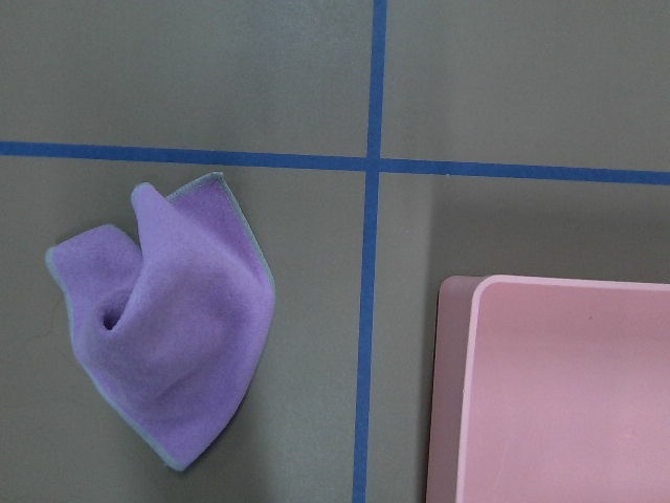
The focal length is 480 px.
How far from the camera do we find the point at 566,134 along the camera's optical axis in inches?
14.51

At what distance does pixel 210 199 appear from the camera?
0.354 meters

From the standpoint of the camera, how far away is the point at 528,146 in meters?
0.367

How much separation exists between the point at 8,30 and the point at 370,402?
14.90 inches

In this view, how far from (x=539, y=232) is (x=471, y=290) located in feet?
0.429

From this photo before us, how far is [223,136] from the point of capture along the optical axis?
0.356 meters

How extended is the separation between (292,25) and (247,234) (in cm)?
15.7

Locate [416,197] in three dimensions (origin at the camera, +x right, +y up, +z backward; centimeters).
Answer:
(6.0, 3.9, -36.4)

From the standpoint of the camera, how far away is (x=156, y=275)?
278mm

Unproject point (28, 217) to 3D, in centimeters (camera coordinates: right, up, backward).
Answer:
(-22.3, 2.4, -35.0)

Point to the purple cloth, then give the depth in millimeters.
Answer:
(172, 326), 299 millimeters

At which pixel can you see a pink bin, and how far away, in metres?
(565, 387), 0.372 metres

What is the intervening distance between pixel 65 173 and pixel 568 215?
0.376 meters

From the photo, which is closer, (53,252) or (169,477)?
(53,252)

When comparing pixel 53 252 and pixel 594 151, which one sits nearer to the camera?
pixel 53 252

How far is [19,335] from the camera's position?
1.157 feet

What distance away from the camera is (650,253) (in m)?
0.375

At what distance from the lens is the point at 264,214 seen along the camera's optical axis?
1.178ft
